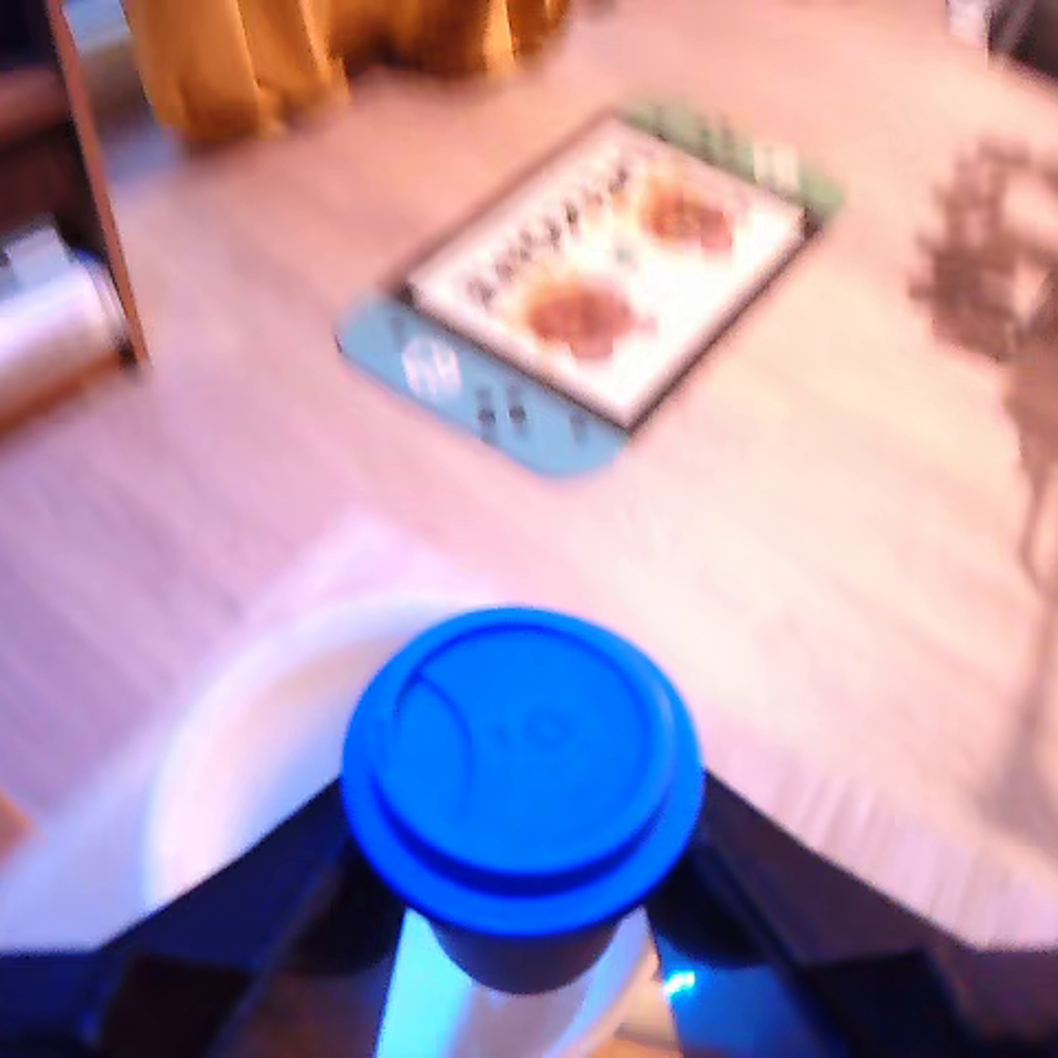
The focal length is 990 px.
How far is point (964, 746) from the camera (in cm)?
110.5
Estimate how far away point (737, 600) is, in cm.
119.0
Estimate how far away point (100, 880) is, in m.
0.22
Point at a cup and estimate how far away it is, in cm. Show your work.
Pixel: (523, 781)
Edges: (396, 655), (642, 901)
Apparent size = √((642 − 396)² + (901 − 655)²) = 348 px
Physical size ≈ 3.4 cm
Distance = focal length × physical size ÷ apparent size = 990 × 3.4 ÷ 348 = 9.7 cm
